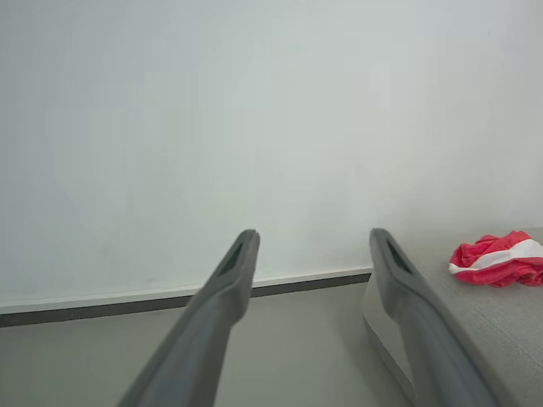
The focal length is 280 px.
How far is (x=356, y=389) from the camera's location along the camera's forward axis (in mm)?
608

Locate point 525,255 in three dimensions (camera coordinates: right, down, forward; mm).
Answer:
(440, 90, 409)

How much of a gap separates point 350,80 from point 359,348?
0.710m

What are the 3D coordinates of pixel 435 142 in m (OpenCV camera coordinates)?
(0.511, -0.192, 0.800)

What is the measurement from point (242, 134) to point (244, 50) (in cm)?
17.2

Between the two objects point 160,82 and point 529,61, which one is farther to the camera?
point 529,61

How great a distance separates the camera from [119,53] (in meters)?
0.533

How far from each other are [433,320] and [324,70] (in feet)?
2.196

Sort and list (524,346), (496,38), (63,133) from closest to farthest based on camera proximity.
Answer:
(524,346), (63,133), (496,38)

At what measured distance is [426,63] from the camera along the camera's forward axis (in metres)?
0.683

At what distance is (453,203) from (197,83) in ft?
3.043

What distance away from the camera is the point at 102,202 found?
0.634 meters

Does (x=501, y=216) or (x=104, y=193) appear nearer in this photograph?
(x=104, y=193)

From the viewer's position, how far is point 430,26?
645 mm

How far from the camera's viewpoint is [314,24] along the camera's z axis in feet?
1.929

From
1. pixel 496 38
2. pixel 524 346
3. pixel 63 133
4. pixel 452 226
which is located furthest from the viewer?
pixel 452 226

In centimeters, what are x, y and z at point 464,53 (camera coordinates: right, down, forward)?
(52.7, -41.6, 69.3)

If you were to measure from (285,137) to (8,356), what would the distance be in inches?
30.82

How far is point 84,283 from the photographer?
0.701 m

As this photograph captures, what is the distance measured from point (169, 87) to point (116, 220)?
1.040 feet

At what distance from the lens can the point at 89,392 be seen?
0.568 meters

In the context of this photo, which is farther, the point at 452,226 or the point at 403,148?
the point at 452,226

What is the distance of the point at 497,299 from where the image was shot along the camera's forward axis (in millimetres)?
430
